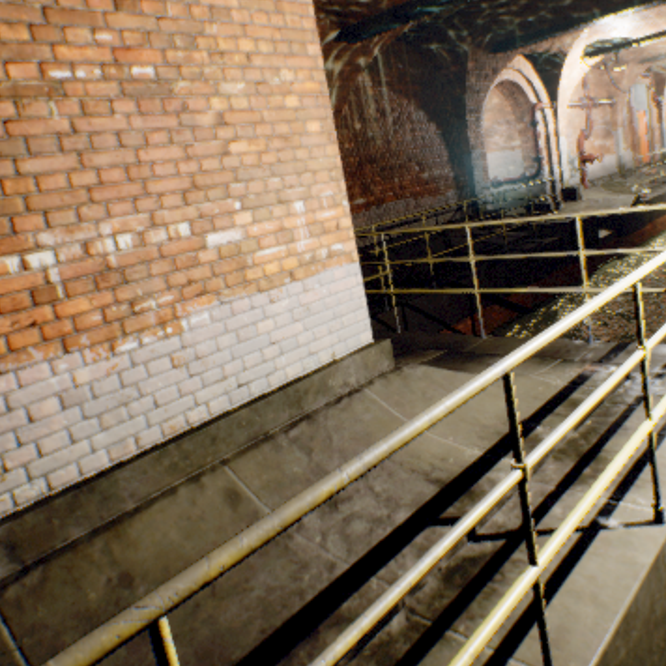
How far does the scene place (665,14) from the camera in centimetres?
1333

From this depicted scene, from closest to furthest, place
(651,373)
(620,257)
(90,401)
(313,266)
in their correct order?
(90,401) → (313,266) → (651,373) → (620,257)

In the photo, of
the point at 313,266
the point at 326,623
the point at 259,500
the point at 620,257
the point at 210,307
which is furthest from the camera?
the point at 620,257

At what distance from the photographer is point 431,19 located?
10.9 meters

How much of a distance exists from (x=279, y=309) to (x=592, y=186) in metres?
18.3

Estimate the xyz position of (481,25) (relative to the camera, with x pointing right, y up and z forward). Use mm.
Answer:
(3066, 6307, 11520)

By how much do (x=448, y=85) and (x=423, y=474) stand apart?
11945 millimetres

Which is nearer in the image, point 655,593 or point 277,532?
point 277,532

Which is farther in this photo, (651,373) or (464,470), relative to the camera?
(651,373)

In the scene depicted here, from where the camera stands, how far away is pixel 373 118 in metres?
11.9

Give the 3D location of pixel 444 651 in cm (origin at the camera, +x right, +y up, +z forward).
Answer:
(48, -132, 259)

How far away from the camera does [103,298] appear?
3333 mm

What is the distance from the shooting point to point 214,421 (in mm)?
3763

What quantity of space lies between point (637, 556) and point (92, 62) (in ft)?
12.2

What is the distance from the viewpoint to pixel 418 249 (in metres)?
12.5

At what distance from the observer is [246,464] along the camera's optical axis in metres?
3.73

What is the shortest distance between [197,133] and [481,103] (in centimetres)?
1210

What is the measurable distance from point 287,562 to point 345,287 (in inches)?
82.5

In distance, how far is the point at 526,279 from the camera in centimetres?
1190

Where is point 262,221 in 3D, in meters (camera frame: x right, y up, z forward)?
(-0.45, 0.76, 4.02)

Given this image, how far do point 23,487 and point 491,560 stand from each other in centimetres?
234

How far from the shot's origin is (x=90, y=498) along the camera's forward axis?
3.26 metres

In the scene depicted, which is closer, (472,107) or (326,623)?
(326,623)
